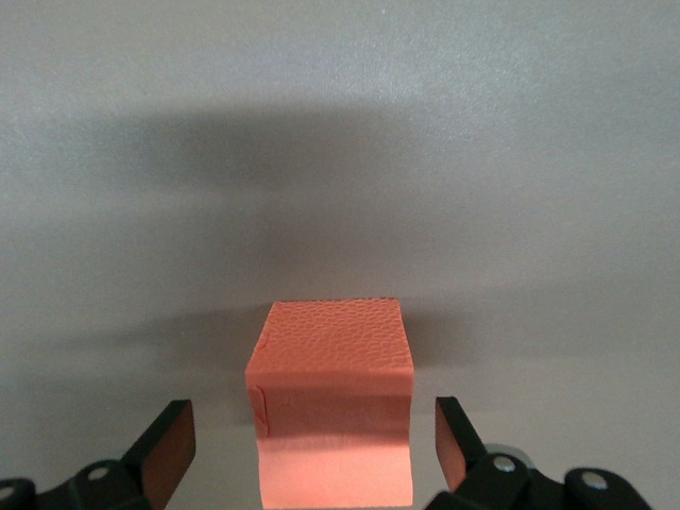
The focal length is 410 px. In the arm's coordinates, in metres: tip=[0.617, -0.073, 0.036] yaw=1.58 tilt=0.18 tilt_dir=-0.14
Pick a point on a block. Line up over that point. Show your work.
Block: at (329, 372)
Going straight down, the gripper lands at: (315, 406)
Gap right in the image ≈ 0.007 m
Gap up in the image ≈ 0.028 m
Image right, in the arm's axes = (cos(yaw), sin(yaw)) = (cos(1.58), sin(1.58)) = (-0.009, 1.000)
Image up, in the arm's axes = (-sin(yaw), cos(yaw)) = (-1.000, -0.009)
Move = gap right · image right + gap up · image up = 0.007 · (-0.009, 1.000) + 0.028 · (-1.000, -0.009) = (-0.028, 0.007) m
New position = tip + move = (0.617, -0.073) + (-0.028, 0.007) = (0.589, -0.066) m
Distance to move = √((-0.028)² + 0.007²) = 0.029 m
Lined up before moving (within 0.02 m)? 0.029 ≥ 0.02, so no
